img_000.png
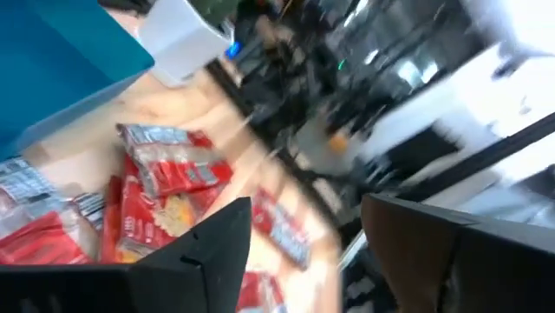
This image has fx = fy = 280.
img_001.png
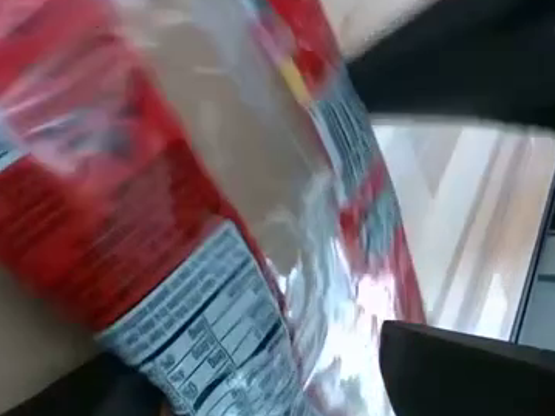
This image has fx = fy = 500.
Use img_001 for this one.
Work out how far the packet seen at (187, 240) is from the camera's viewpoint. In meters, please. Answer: 0.091
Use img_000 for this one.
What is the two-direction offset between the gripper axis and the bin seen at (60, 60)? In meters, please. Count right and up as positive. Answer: -0.292, 0.053
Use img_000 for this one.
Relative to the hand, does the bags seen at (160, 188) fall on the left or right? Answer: left
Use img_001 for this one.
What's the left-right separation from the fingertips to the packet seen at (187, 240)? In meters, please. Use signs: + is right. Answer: -0.016
